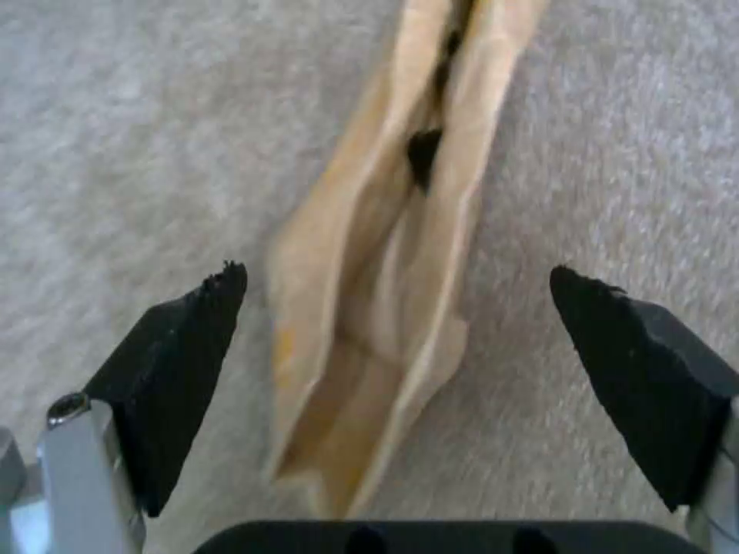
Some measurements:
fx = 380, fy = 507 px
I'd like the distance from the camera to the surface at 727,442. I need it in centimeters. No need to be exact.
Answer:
About 7 centimeters
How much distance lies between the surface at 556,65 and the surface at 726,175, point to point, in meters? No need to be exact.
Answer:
About 0.08 meters
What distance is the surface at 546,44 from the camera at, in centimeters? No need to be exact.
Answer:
About 19 centimeters
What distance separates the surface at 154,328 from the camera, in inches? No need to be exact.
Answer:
About 3 inches
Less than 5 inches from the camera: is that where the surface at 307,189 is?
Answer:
No
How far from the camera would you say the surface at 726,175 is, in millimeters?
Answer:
About 163 millimeters
